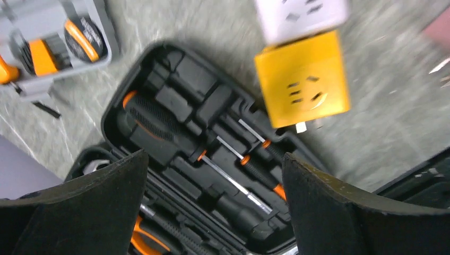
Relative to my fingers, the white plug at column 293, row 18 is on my right.
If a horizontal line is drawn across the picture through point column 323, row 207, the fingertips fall above it.
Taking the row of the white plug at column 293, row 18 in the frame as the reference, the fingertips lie below it.
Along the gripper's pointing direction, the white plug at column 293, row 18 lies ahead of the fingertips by 7.4 centimetres.
